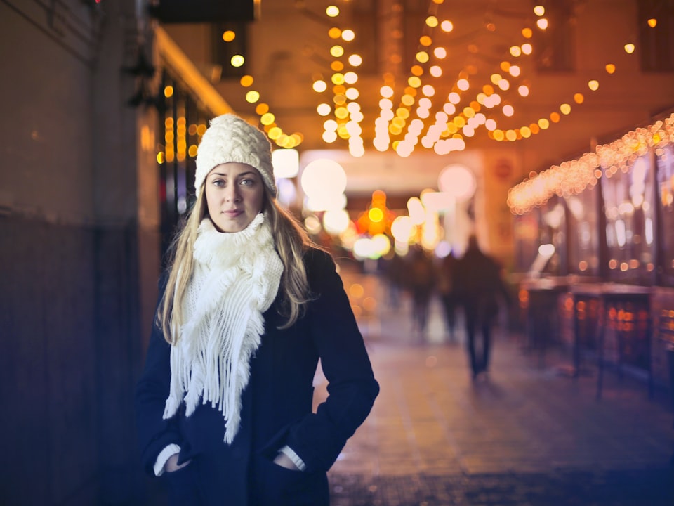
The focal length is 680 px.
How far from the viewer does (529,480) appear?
4.95 metres

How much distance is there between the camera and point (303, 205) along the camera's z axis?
20513 millimetres

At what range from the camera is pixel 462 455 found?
18.5 feet

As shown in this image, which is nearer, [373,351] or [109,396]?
[109,396]

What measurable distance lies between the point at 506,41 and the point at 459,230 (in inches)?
586

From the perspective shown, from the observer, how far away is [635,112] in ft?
27.0

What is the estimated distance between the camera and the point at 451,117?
12.6 meters

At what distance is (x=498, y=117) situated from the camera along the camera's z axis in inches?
495

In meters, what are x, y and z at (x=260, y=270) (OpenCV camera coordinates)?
(-0.24, 0.05, 2.15)

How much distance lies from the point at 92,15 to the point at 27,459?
9.50 ft

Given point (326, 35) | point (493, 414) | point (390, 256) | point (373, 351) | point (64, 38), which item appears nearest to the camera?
point (64, 38)

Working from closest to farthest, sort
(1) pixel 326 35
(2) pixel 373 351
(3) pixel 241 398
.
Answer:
(3) pixel 241 398 < (1) pixel 326 35 < (2) pixel 373 351

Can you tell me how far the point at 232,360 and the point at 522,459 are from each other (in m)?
4.08

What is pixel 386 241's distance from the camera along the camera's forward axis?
48.1 metres

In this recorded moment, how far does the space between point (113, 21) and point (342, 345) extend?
370 cm

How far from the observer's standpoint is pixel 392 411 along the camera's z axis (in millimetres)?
7400

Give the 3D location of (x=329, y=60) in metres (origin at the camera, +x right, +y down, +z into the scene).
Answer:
(-0.11, -2.85, 10.14)

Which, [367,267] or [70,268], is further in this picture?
[367,267]

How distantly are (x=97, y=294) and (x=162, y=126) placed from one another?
1861mm

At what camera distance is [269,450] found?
79.3 inches

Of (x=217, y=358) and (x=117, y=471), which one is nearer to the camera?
(x=217, y=358)

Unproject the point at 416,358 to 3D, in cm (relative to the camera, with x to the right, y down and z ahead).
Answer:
(131, 173, 1117)

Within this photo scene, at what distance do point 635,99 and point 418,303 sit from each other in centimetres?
796
